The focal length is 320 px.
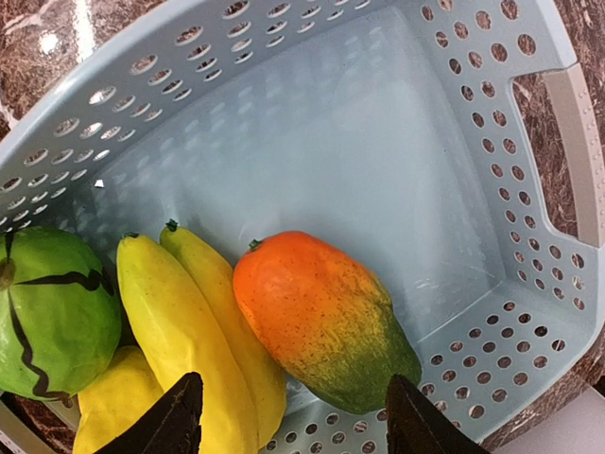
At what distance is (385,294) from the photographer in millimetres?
140

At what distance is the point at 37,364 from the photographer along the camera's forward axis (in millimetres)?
85

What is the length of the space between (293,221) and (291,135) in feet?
0.140

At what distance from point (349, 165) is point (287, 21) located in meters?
0.078

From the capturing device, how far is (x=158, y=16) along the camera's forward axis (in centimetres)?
6.1

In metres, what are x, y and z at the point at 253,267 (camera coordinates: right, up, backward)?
(-0.016, -0.016, -0.131)

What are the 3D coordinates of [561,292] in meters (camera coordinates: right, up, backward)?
(0.149, -0.036, -0.135)

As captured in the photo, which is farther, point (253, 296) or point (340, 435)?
point (340, 435)

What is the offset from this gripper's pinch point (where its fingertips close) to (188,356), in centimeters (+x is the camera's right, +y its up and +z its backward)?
(-4.0, 0.4, -1.7)

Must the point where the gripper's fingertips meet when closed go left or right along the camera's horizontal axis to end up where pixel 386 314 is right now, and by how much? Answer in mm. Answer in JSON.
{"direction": "right", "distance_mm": 40}

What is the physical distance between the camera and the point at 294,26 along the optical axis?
0.112m

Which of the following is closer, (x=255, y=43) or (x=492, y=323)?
(x=255, y=43)

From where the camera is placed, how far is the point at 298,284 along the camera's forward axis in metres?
0.124

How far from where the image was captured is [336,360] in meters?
0.127

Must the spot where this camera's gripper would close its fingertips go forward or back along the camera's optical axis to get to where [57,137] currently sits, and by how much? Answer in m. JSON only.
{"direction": "back", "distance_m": 0.017}

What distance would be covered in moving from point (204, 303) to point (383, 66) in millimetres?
142

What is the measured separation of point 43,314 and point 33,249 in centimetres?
2.6

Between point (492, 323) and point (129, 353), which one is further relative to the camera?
point (492, 323)

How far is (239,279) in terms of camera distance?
0.133 metres

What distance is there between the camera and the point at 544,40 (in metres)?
0.077

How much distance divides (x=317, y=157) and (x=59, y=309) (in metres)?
0.132

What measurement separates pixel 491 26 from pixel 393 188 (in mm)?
95

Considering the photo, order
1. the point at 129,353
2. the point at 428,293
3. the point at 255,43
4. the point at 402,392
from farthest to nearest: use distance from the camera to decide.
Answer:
the point at 428,293
the point at 129,353
the point at 255,43
the point at 402,392

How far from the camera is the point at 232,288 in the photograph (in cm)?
14.1

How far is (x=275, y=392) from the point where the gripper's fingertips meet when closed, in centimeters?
6.4

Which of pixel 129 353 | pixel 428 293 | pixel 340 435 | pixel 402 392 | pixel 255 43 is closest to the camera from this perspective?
pixel 402 392

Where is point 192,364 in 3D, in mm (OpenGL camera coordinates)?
(-38, -52, -111)
